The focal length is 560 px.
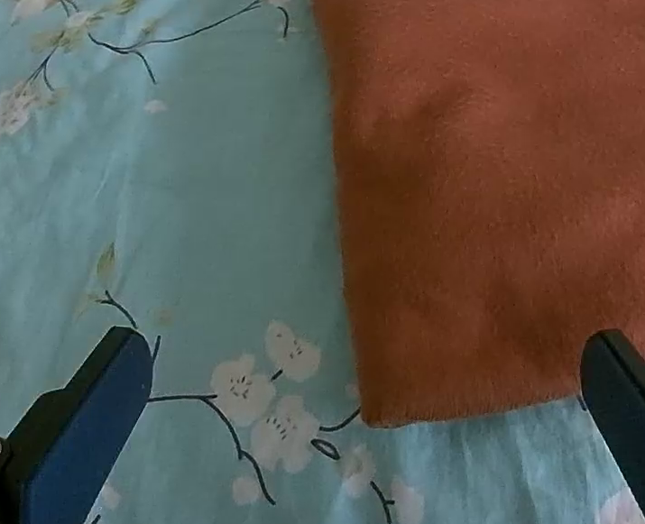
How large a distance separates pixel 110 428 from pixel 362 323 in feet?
0.34

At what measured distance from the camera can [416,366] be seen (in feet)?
0.58

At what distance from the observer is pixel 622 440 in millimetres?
94

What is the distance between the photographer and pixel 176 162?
0.890 ft

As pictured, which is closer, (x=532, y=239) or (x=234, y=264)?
(x=532, y=239)

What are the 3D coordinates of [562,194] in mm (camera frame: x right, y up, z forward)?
(89, 23, 193)

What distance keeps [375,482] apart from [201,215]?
141 mm

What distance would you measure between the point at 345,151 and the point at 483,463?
0.428 ft

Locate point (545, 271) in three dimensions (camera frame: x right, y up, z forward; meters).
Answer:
(0.076, -0.005, 0.183)

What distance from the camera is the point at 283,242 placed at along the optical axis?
241 mm

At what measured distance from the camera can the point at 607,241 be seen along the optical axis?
184 mm

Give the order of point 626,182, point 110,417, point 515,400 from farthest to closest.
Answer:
point 626,182, point 515,400, point 110,417

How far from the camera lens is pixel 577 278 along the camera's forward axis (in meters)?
0.18

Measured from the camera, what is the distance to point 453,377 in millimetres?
175

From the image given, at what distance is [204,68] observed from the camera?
30.2cm

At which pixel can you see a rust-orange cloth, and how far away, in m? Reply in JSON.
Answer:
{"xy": [557, 147], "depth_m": 0.203}

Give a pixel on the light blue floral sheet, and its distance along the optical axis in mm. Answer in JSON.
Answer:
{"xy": [104, 159], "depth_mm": 279}

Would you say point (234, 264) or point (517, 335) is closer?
point (517, 335)

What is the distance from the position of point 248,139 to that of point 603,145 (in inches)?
6.59
